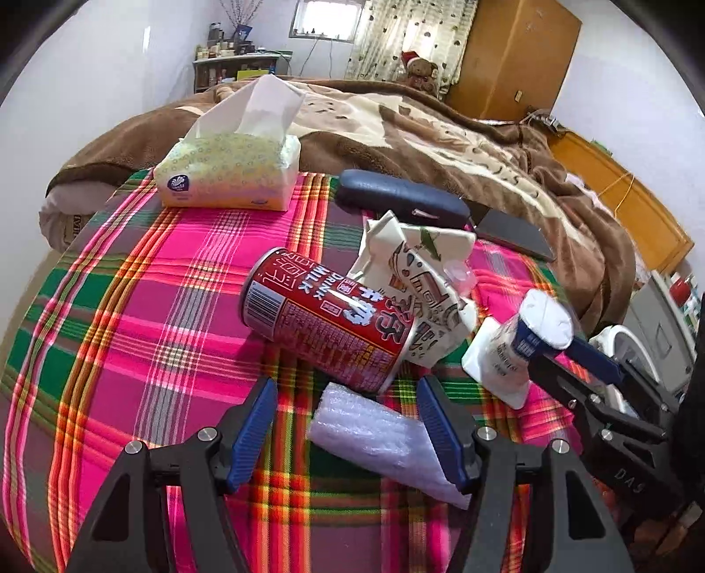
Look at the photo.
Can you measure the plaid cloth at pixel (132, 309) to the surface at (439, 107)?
151.4cm
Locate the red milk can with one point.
(326, 318)
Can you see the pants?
No
